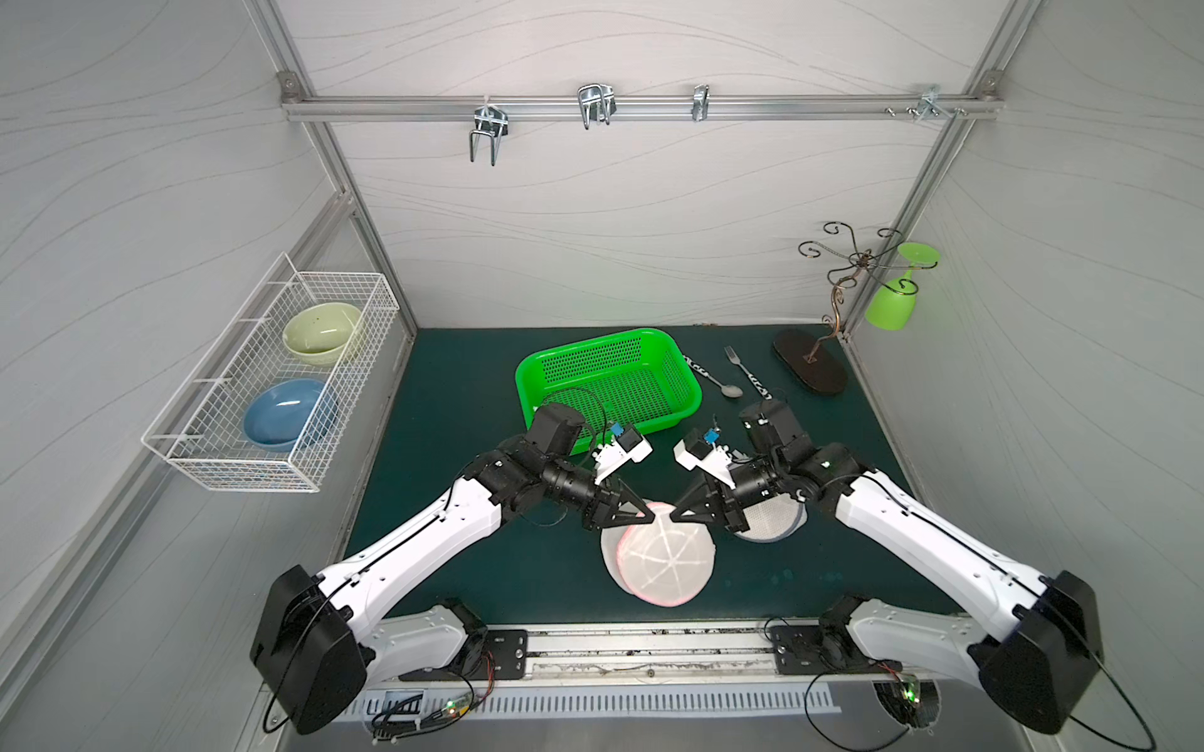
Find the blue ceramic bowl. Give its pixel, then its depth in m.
(276, 416), 0.663 m
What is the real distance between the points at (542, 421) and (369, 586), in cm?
25.5
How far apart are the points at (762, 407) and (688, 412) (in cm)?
32.9
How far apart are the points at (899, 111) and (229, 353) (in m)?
1.139
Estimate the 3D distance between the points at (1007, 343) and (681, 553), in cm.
65.9
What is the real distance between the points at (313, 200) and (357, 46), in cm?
27.9
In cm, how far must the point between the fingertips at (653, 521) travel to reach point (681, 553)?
6.6
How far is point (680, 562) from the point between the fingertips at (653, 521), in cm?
7.7
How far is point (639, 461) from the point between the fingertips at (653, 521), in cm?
9.9
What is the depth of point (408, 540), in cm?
47.0
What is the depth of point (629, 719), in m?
0.701
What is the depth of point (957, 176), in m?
0.903
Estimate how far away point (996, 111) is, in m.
0.806
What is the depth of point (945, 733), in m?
0.689
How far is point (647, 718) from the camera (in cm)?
70.1
